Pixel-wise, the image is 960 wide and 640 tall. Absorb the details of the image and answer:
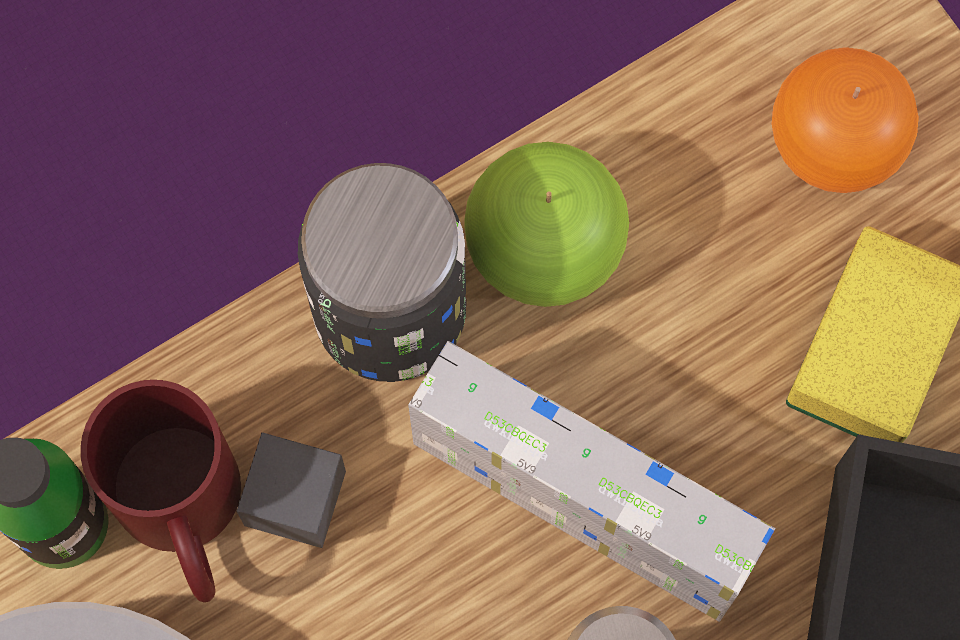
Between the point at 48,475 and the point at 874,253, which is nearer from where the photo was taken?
the point at 48,475

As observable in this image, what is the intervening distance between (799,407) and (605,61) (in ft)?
3.65

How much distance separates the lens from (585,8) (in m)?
2.28

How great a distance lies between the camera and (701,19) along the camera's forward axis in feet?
7.46

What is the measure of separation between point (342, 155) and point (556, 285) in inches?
43.37

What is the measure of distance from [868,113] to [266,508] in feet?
1.17

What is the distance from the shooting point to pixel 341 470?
116.7cm

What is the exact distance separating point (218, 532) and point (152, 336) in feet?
3.38

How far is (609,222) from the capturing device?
1.16 meters

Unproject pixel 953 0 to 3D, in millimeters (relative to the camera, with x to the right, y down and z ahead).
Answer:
(462, -312, 2278)

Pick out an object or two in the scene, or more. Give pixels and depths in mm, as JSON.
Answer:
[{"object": "bottle", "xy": [48, 504], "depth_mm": 1076}, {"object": "mug", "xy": [161, 468], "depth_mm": 1184}]

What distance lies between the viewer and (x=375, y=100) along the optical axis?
225.1cm

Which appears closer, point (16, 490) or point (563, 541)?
point (16, 490)

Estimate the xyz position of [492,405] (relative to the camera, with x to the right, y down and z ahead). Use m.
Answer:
(0.006, 0.041, 1.106)

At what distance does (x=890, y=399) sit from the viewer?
1.16 m

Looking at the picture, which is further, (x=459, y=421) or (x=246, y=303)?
(x=246, y=303)

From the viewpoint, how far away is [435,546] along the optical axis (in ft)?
3.86

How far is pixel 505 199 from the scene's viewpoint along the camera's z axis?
45.30 inches
